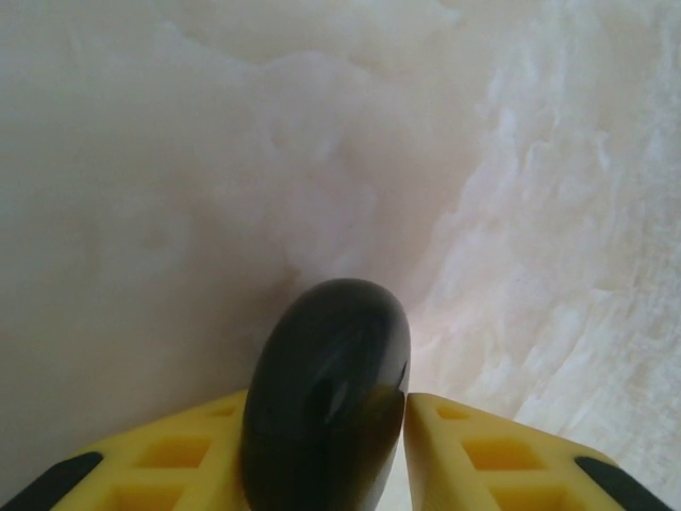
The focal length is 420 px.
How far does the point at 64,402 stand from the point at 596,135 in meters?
0.184

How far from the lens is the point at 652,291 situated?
0.220m

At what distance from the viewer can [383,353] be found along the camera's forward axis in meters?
0.074

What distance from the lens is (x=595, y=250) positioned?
0.569ft

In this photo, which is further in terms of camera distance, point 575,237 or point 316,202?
point 575,237

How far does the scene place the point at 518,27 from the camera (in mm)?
120

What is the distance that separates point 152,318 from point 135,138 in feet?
0.105

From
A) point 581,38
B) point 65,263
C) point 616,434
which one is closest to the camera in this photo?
point 65,263

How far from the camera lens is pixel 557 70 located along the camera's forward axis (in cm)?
13.5

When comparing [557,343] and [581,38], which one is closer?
[581,38]

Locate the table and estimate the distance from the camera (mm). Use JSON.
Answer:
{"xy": [161, 160], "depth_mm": 73}

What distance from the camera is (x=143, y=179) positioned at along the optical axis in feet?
0.236

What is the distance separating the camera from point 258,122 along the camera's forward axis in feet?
0.268

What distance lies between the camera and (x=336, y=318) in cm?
7.0

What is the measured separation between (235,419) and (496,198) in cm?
9.9

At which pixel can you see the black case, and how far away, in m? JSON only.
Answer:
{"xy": [325, 373], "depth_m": 0.065}

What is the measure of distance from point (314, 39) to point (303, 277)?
5.0cm

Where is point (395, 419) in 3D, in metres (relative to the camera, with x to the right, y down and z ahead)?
(0.012, 0.032, 0.084)

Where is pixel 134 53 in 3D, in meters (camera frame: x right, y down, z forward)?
(-0.032, -0.033, 0.068)
